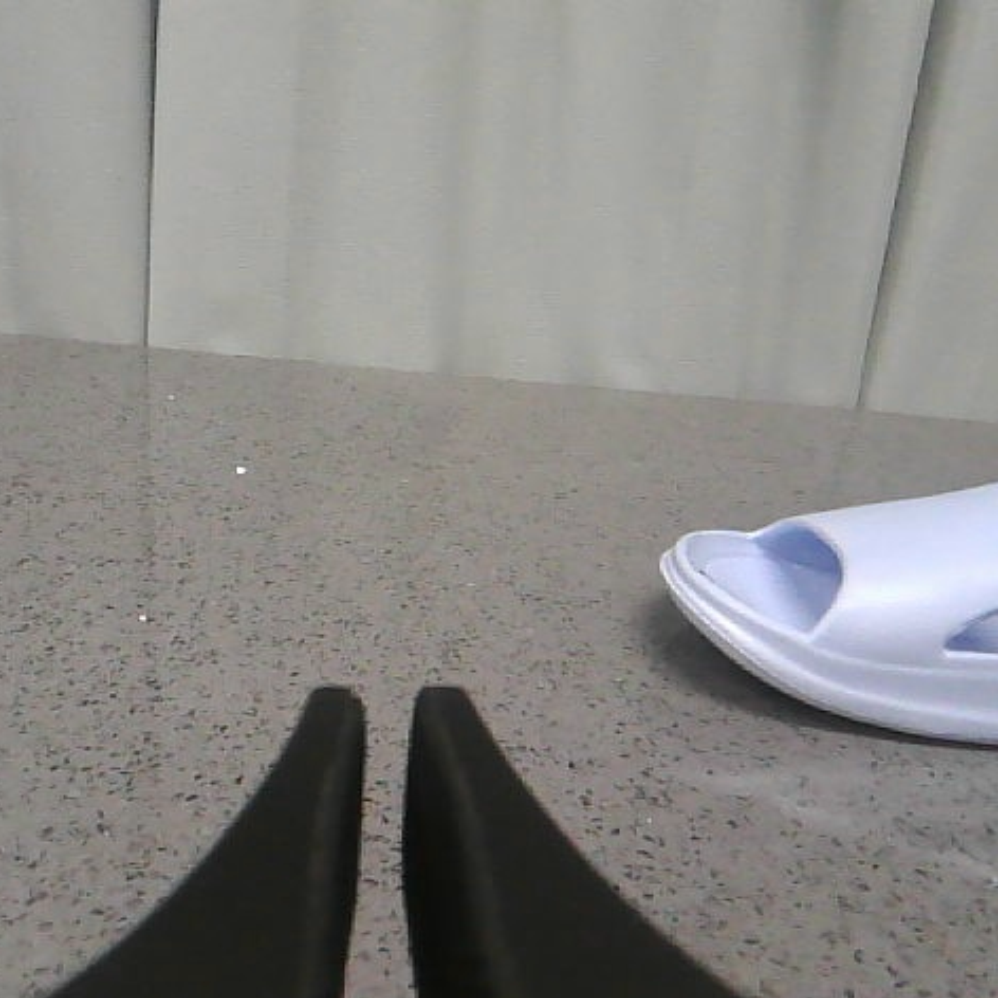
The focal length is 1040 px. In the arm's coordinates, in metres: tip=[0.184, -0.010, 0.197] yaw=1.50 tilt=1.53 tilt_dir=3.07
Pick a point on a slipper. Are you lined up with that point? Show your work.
Slipper: pixel (901, 614)
Spot straight below the gripper: below the image
Offset right in the image ≈ 0.150 m
Offset up in the image ≈ 0.159 m
Image right, in the arm's axes = (cos(yaw), sin(yaw)) = (cos(1.50), sin(1.50)) = (0.071, 0.997)
Image up, in the arm's axes = (-sin(yaw), cos(yaw)) = (-0.997, 0.071)
Move = offset right × image right + offset up × image up = 0.150 × (0.071, 0.997) + 0.159 × (-0.997, 0.071) = (-0.148, 0.161) m
Goal = tip + move = (0.184, -0.010) + (-0.148, 0.161) = (0.036, 0.151) m
Distance to move = √((-0.148)² + 0.161²) = 0.219 m
Lined up (within 0.02 m)? 0.219 ≥ 0.02, so no
